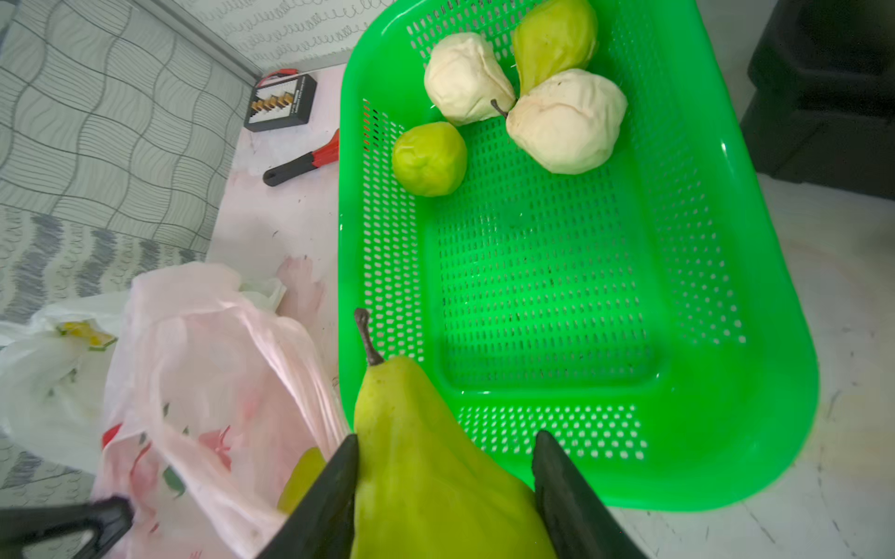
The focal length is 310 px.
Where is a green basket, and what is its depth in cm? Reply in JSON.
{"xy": [588, 303], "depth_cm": 25.7}
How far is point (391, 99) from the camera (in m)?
0.33
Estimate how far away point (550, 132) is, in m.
0.23
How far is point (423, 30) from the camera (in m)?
0.29
